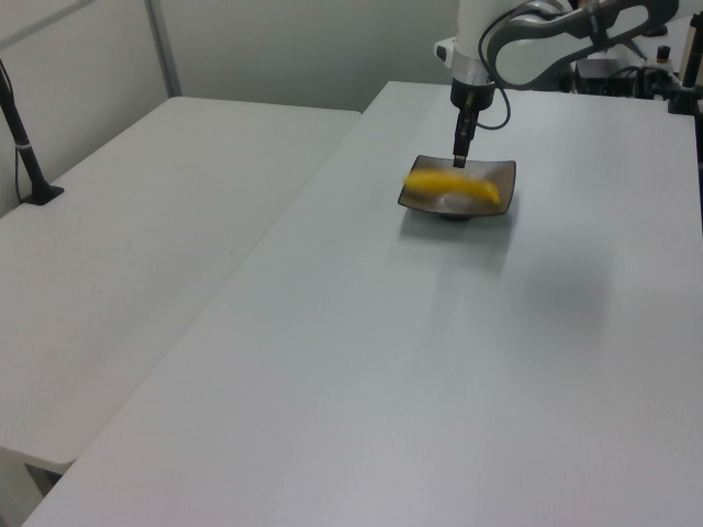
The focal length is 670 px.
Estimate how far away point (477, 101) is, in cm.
114.3
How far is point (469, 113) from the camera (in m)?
1.161
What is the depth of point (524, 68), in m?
0.961
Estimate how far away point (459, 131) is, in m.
1.161
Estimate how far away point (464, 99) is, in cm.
114.6
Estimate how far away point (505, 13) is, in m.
1.028
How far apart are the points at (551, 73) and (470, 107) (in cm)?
20.4
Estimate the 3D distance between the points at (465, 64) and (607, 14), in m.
0.257
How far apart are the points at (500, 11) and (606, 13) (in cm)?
18.1
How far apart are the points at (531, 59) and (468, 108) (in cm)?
21.1
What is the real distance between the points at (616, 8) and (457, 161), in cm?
41.8
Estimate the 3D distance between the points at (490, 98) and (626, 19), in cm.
29.7
